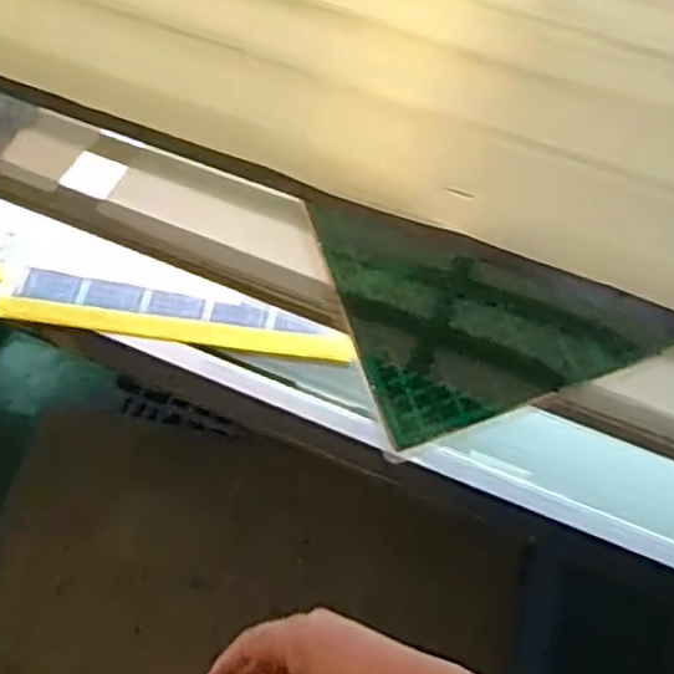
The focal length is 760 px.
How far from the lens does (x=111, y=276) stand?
3.433 feet

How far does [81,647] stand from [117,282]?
741mm

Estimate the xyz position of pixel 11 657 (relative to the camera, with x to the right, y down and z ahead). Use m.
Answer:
(-0.550, 0.536, 1.411)

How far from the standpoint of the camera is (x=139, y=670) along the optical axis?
1.428 metres

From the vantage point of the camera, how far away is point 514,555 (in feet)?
4.400

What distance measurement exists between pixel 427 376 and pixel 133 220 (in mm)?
317

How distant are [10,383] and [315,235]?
1225 millimetres

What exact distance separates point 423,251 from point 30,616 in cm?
108.4

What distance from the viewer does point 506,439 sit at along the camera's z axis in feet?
3.340

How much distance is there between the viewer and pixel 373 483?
4.303ft

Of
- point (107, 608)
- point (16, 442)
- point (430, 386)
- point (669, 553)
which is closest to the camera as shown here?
point (430, 386)

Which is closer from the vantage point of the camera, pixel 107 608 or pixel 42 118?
pixel 42 118

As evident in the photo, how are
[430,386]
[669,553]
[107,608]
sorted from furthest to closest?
1. [107,608]
2. [669,553]
3. [430,386]

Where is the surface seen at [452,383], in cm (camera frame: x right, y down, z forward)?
(10.2, 3.7, 66.1)

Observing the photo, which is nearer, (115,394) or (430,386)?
(430,386)

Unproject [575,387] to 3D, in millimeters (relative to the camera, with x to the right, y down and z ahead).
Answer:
(208, 41, 657)

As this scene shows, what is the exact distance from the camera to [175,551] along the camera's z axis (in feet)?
5.007

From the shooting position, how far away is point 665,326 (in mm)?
693

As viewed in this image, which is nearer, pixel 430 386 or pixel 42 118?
pixel 430 386

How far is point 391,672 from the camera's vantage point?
1.627 feet

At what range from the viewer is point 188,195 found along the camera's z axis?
29.43 inches

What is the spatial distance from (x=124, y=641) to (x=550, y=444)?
0.878 m

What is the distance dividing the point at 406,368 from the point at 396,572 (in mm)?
754
